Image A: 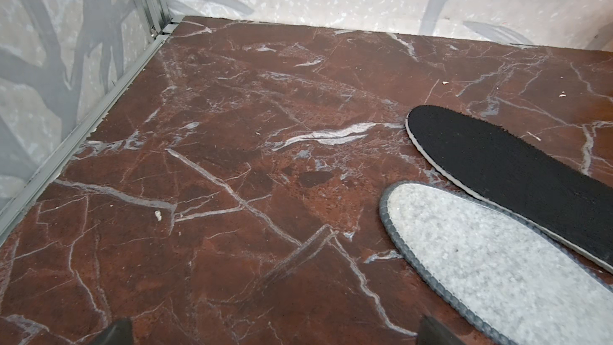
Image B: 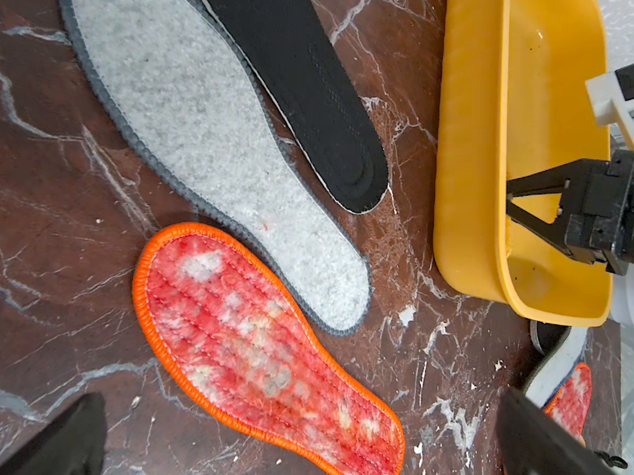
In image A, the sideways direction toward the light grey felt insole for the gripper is right.
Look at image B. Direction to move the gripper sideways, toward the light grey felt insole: left.
